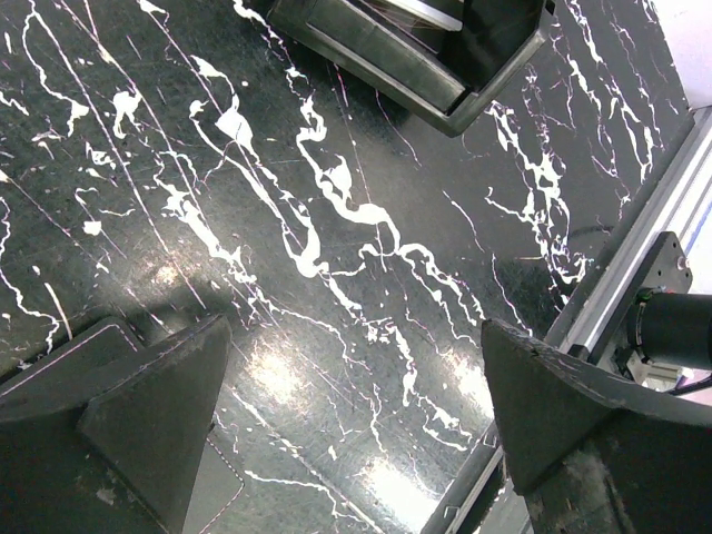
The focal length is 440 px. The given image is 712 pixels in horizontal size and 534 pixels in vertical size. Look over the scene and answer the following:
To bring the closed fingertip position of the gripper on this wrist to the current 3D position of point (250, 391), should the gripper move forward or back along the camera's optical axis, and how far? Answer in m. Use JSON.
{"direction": "forward", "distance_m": 0.068}

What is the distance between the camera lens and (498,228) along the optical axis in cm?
30.8

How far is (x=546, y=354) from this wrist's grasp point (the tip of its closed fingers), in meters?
0.064

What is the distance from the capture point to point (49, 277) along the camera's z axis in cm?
17.4

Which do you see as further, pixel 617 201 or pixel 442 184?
pixel 617 201

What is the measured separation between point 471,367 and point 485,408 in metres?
0.034

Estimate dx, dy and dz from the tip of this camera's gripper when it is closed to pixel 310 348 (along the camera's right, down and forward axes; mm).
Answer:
(-23, 23, 85)

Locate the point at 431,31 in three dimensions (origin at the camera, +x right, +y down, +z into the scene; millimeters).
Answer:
(44, -144, 260)

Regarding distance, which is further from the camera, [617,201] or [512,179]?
[617,201]

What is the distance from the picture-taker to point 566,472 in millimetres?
88

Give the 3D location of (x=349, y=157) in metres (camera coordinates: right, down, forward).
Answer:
(-0.004, -0.064, 0.246)

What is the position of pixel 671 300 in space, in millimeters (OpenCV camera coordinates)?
(266, 25, 364)

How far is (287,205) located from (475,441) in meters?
0.205

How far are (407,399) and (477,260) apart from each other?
0.345 ft

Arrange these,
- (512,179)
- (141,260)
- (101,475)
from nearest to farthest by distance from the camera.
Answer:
(101,475) < (141,260) < (512,179)

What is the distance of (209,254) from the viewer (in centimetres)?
20.7

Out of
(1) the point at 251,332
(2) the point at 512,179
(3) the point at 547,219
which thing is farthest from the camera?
(3) the point at 547,219

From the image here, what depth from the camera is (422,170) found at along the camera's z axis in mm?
273

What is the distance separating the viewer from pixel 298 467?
23.1cm

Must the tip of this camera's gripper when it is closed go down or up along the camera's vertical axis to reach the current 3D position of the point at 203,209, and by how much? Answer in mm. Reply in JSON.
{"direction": "up", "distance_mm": 48}

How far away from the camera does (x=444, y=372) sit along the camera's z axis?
283mm

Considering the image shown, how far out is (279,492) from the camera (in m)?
0.226

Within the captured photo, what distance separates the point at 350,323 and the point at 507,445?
135 millimetres

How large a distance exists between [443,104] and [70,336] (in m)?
0.210

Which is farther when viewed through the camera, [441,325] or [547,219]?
[547,219]

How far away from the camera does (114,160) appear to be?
0.186m

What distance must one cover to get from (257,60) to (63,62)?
0.084 m
